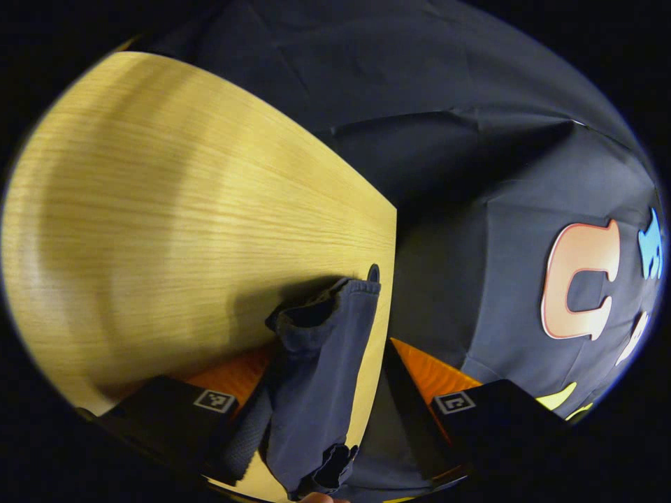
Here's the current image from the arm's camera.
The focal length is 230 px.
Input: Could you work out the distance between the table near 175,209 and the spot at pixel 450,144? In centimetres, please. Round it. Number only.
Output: 45
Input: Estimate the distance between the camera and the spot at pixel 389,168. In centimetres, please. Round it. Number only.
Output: 43
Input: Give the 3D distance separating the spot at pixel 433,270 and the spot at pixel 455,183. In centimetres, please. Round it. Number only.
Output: 19
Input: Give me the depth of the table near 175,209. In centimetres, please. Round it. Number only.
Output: 8
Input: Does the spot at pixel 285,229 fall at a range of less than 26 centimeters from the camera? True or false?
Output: True.
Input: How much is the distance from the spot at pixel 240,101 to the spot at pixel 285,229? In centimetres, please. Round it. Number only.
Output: 11
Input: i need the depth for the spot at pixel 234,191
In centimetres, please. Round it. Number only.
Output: 11
